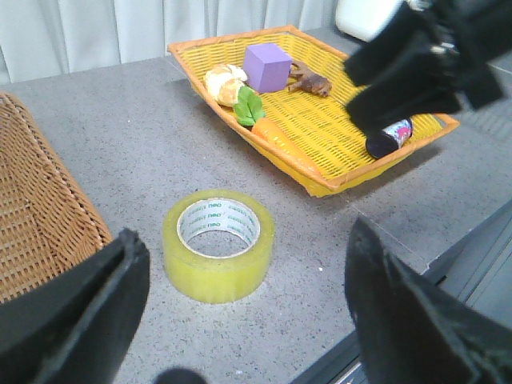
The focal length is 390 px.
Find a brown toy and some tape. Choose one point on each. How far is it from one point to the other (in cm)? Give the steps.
Brown toy: at (310, 82), depth ≈ 69.7 cm
Tape: at (210, 279), depth ≈ 35.3 cm
Gap across the image ≈ 29.2 cm
Depth gap = 69.7 - 35.3 = 34.4 cm
Total distance = √(gap across the image² + depth gap²) = √(29.2² + 34.4²) = 45.1 cm
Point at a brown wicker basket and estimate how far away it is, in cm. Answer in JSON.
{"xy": [52, 228], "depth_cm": 39.2}
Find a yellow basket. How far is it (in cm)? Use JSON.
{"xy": [315, 122], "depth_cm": 64.4}
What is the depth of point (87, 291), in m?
0.079
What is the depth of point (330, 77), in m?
0.720
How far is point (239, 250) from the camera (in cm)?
43.1
